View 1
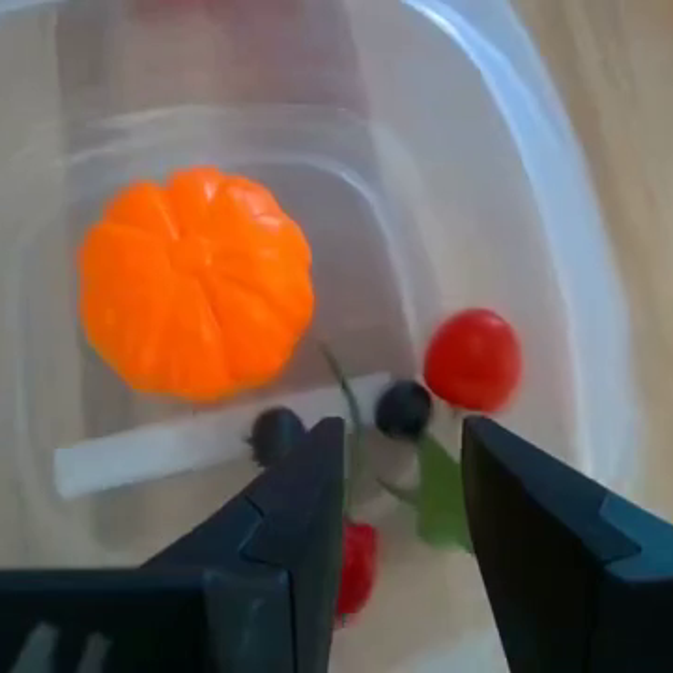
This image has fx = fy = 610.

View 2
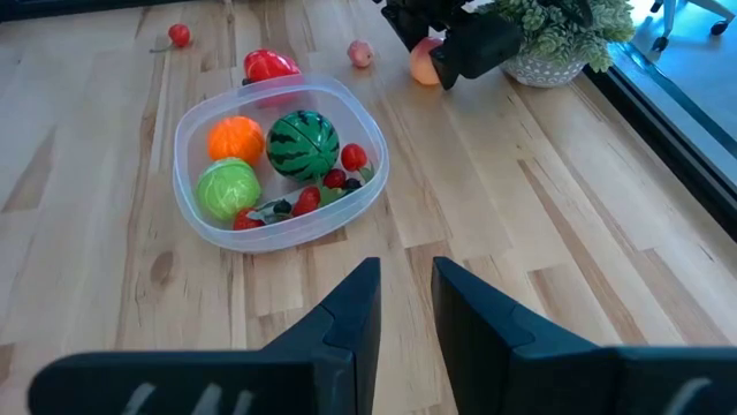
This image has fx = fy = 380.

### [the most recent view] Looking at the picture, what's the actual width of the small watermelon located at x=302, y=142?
5.8 centimetres

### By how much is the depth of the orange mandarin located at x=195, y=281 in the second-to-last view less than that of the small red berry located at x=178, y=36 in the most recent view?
34.7 centimetres

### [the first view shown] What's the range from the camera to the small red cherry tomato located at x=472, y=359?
15.4 centimetres

